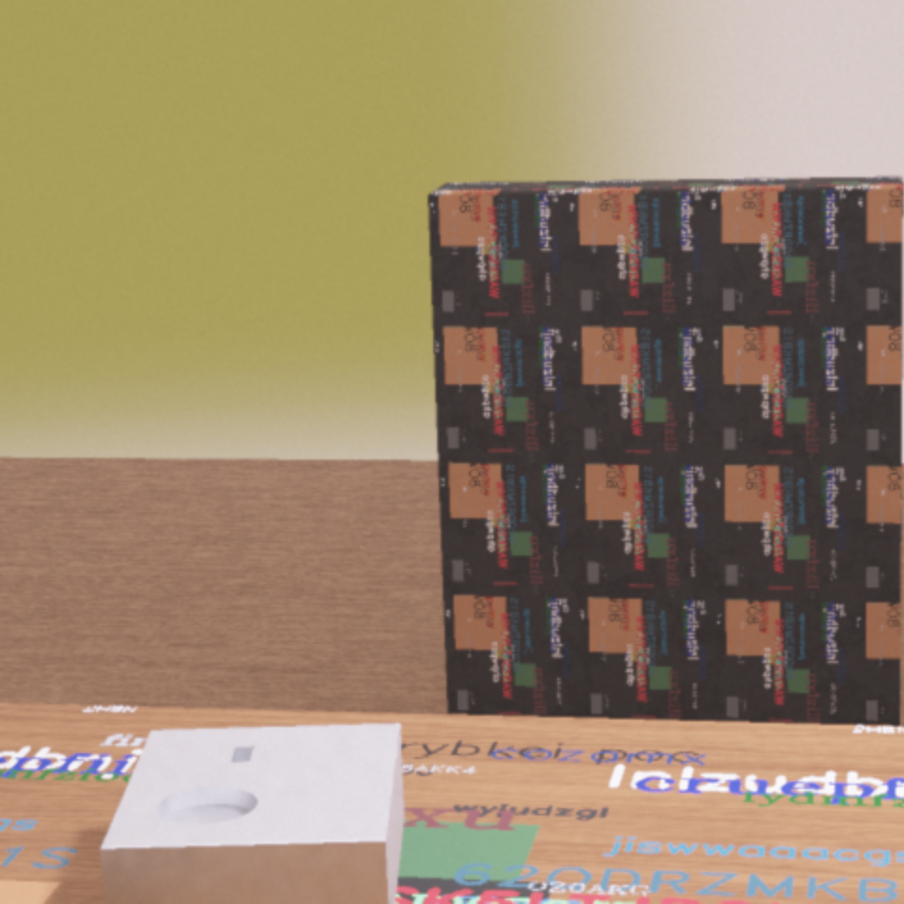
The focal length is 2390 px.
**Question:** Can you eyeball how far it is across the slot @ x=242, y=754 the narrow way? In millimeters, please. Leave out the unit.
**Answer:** 7

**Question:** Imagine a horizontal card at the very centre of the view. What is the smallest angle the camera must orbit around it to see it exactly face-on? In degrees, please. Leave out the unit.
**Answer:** 77

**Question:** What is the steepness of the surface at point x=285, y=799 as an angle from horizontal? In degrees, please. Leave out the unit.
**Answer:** 0

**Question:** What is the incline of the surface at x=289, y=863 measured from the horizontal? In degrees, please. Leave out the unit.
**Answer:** 90

